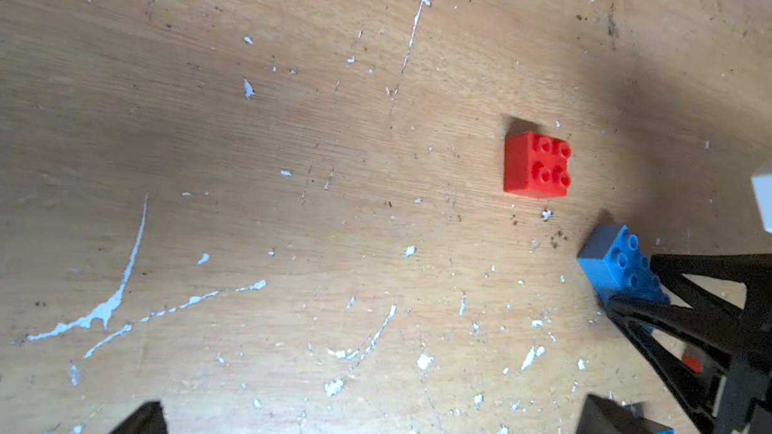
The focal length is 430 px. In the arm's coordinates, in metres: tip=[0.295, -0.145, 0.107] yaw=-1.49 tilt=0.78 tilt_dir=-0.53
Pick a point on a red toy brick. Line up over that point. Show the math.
Red toy brick: at (538, 156)
Spot straight below the gripper: (251, 336)
Offset right in the image ≈ 0.156 m
Offset up in the image ≈ 0.084 m
Image right, in the arm's axes = (cos(yaw), sin(yaw)) = (cos(-1.49), sin(-1.49)) = (0.081, -0.997)
Image up, in the arm's axes = (-sin(yaw), cos(yaw)) = (0.997, 0.081)
Move = offset right × image right + offset up × image up = 0.156 × (0.081, -0.997) + 0.084 × (0.997, 0.081) = (0.096, -0.149) m
Goal = tip + move = (0.295, -0.145) + (0.096, -0.149) = (0.391, -0.294) m
Length of the move = √(0.096² + (-0.149)²) = 0.177 m
Lined up to begin with (within 0.02 m)? 0.177 ≥ 0.02, so no
